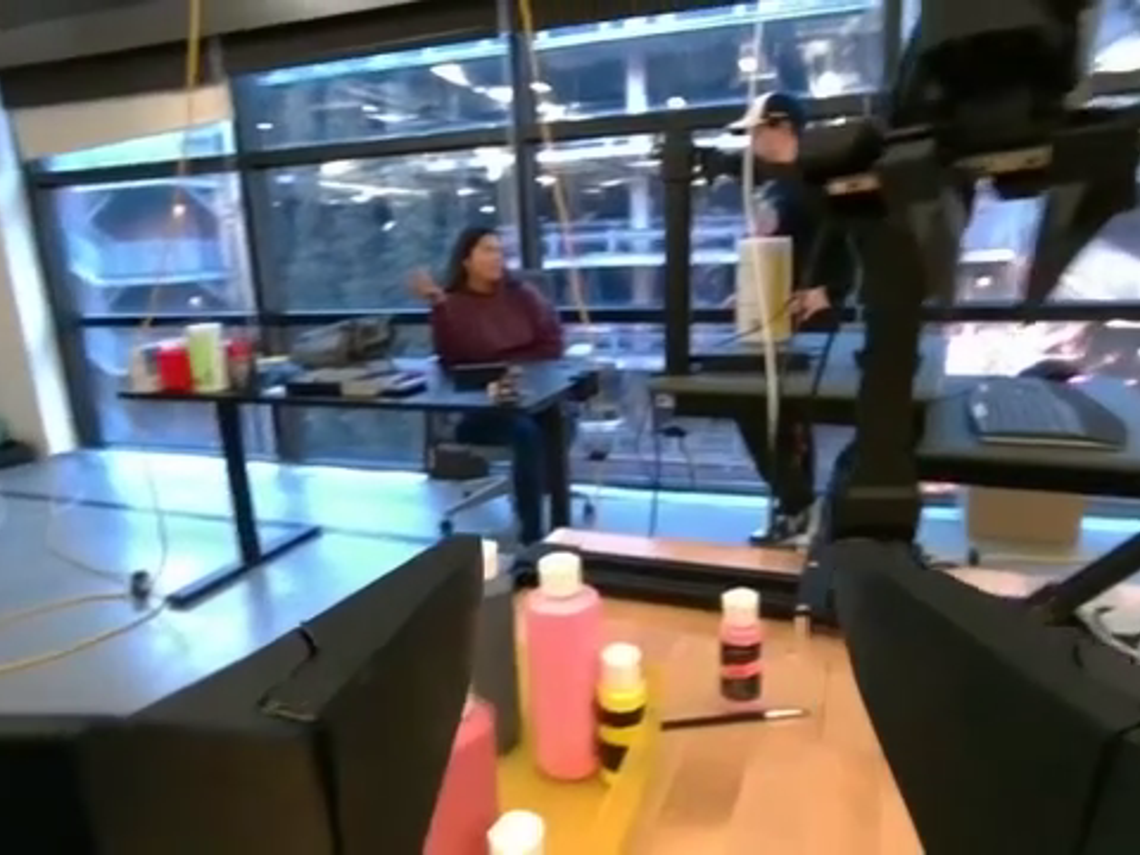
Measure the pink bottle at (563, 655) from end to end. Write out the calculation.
Physical span ≈ 16.8 cm
Endpoints: (558, 554), (571, 779)
Apparent span = √((571 - 558)² + (779 - 554)²) = 225 px
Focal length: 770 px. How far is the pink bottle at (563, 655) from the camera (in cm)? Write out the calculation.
Depth = focal length × physical span / apparent span = 770 × 16.8 / 225 = 57.5 cm
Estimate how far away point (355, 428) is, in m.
4.057
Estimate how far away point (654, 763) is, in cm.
56.9
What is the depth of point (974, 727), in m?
0.075
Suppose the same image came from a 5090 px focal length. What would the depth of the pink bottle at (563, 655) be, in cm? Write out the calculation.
Depth = focal length × physical span / apparent span = 5090 × 16.8 / 225 = 380.1 cm
